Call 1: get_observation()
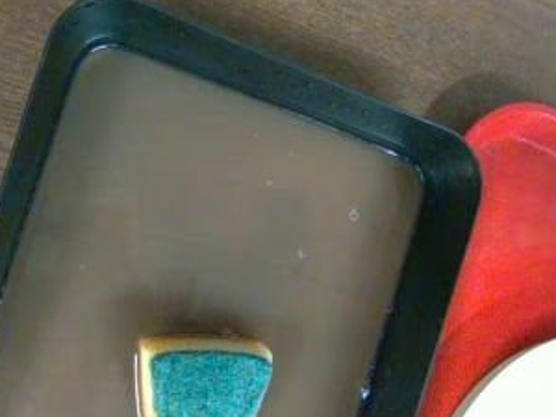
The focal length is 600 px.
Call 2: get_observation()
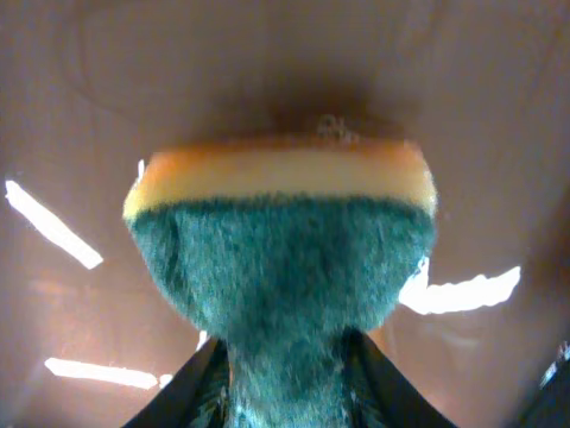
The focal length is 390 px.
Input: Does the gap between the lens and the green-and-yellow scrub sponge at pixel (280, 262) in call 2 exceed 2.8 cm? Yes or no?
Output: Yes.
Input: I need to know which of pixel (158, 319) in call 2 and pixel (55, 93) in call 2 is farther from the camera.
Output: That would be pixel (158, 319) in call 2.
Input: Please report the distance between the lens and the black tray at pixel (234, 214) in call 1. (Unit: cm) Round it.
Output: 27 cm, roughly.
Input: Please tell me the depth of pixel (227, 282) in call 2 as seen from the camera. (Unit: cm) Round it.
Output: 7 cm from the camera.
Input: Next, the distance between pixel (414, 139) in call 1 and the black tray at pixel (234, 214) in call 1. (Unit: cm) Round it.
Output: 9 cm
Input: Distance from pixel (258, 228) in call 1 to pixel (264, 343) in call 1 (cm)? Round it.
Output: I'd say 5 cm.
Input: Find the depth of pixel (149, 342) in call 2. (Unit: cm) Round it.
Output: 12 cm, roughly.
